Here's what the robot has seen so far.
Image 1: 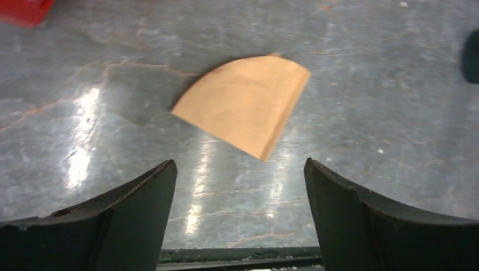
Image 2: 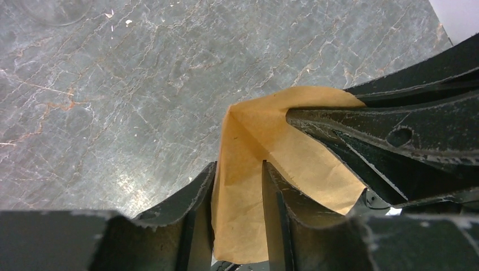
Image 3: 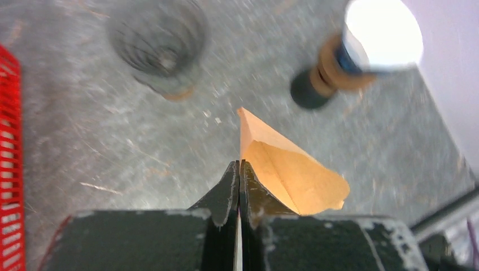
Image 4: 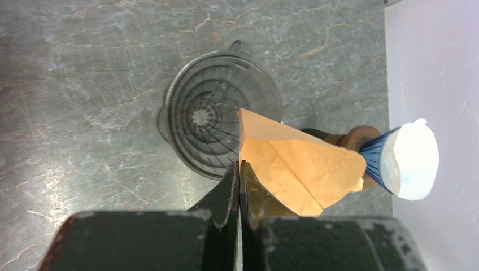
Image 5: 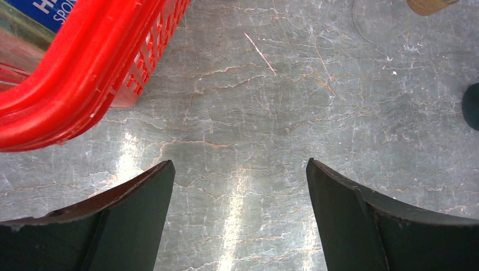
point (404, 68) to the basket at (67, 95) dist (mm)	472
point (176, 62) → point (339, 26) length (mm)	247
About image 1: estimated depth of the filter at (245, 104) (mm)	255
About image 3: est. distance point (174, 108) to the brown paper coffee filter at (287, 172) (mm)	344
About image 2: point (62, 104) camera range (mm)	311
